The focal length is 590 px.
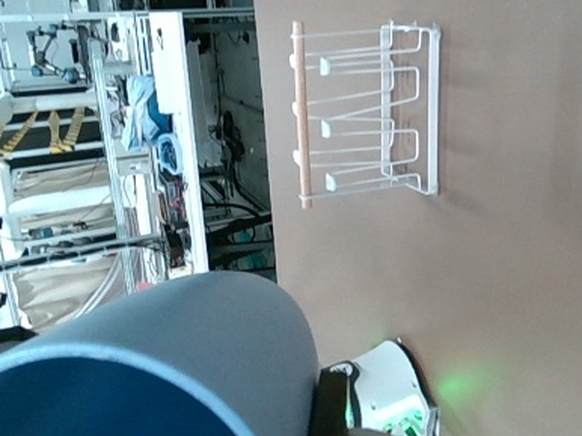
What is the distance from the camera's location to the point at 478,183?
0.725 m

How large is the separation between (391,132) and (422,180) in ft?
0.282

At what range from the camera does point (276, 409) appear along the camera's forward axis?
12.0 cm

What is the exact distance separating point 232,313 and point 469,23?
0.644 m

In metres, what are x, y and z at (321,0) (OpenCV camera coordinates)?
(0.058, -0.406, 1.070)

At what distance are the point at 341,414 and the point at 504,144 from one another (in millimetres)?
596

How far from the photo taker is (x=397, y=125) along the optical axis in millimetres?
886

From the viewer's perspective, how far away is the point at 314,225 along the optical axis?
4.305 ft

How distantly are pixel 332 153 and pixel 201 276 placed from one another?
0.894 meters

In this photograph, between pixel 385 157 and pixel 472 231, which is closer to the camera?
pixel 472 231

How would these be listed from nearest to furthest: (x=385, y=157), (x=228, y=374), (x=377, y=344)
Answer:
1. (x=228, y=374)
2. (x=385, y=157)
3. (x=377, y=344)

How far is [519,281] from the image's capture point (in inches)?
26.98

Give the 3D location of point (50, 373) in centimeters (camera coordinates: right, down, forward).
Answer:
(-5.8, 3.8, 15.1)

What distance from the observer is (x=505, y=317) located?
0.724 meters

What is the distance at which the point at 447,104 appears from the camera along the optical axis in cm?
75.7

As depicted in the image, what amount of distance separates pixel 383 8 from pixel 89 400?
813 mm

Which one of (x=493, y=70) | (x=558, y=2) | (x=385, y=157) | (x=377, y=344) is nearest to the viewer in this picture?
(x=558, y=2)

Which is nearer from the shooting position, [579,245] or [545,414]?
[579,245]

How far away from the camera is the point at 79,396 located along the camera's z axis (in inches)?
6.38

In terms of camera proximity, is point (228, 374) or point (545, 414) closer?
point (228, 374)

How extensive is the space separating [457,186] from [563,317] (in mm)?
224

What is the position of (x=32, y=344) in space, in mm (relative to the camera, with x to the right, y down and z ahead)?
(-48, 24, 116)

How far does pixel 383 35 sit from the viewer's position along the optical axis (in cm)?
85.8
